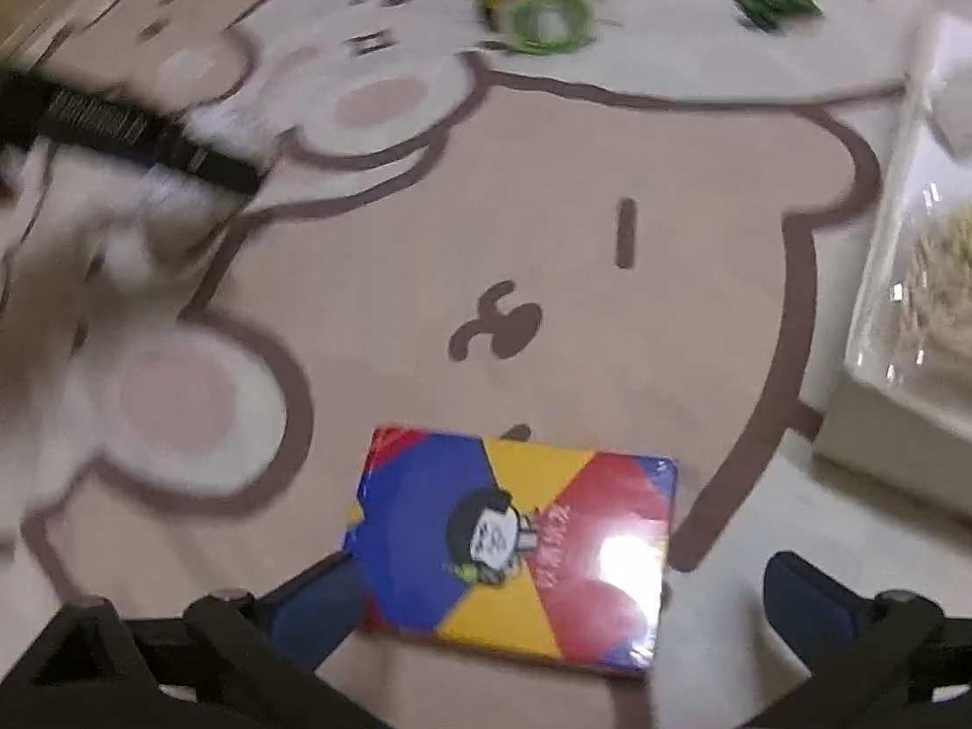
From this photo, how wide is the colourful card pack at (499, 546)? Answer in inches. My estimate is 2.3 in.
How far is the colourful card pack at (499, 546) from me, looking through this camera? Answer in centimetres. 17.3 cm from the camera.
